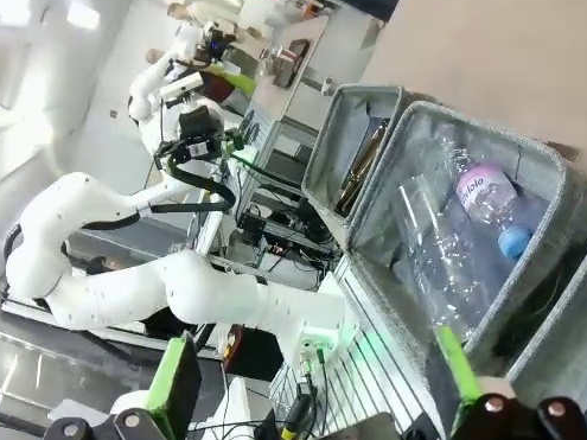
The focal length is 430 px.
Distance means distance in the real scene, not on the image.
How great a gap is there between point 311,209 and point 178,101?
188.5 centimetres

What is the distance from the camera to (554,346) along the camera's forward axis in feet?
0.908

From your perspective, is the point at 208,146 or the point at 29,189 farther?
the point at 29,189

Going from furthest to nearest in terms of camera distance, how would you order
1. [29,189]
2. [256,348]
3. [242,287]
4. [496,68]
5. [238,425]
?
1. [29,189]
2. [256,348]
3. [238,425]
4. [242,287]
5. [496,68]

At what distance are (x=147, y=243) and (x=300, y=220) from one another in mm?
3252

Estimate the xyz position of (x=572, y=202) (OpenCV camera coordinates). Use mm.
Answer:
(207, -14, 274)

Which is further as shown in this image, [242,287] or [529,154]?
[242,287]

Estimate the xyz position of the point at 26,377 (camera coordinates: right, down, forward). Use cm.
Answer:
(-208.8, 121.5, 275.4)

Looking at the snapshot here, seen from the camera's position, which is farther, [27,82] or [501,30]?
[27,82]

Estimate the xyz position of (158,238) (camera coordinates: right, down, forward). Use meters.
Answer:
(-1.732, 0.239, 5.337)

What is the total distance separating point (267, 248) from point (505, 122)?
2.134 meters

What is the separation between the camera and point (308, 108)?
9.421 ft

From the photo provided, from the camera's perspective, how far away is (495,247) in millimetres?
416

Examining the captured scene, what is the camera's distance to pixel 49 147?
3940mm

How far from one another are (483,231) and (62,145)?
15.838ft

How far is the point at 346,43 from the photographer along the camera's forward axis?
130.16 inches

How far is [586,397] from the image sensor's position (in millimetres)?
264

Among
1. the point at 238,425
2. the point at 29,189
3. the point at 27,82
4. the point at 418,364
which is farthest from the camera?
the point at 29,189

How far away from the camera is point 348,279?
1005 millimetres

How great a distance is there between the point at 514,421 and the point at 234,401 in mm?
1116

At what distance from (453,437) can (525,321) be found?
0.282 meters

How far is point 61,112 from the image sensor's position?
3915 mm

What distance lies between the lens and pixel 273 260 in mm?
2563
